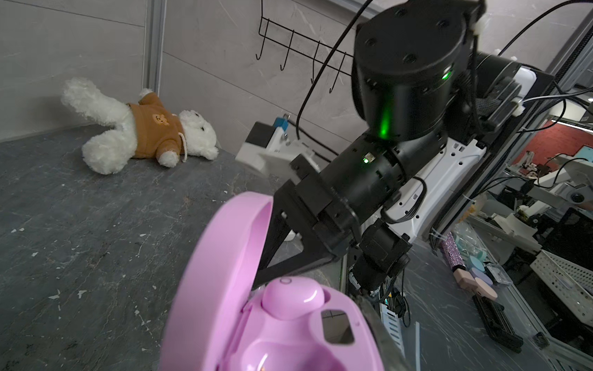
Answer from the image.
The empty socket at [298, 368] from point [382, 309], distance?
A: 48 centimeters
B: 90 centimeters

A

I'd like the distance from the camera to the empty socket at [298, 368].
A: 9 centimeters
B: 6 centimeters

B

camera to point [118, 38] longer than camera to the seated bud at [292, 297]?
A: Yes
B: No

A

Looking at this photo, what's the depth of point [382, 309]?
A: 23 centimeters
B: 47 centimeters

B

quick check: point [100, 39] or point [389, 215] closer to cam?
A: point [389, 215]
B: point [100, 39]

A

